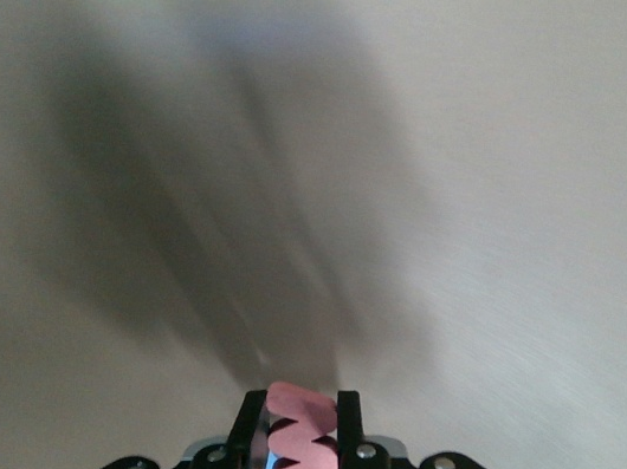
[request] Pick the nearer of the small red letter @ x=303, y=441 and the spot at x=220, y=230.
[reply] The small red letter @ x=303, y=441.
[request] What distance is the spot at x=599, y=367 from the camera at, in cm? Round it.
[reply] Roughly 16 cm.
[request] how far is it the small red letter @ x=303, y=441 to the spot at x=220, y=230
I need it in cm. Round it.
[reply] roughly 8 cm
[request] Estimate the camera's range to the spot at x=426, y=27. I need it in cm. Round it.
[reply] Roughly 17 cm from the viewpoint.
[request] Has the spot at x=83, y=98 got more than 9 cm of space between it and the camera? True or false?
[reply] True.
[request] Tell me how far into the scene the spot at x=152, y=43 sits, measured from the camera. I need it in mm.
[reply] Roughly 178 mm from the viewpoint.
